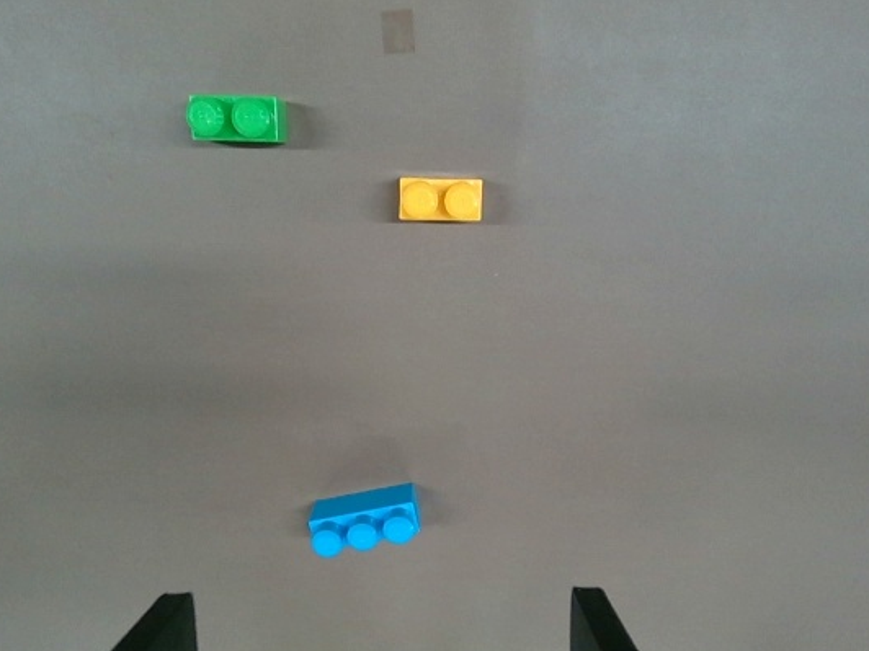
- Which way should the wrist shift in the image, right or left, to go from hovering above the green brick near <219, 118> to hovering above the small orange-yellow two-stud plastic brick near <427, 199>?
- right
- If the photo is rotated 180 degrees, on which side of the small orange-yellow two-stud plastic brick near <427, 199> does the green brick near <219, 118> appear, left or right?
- right
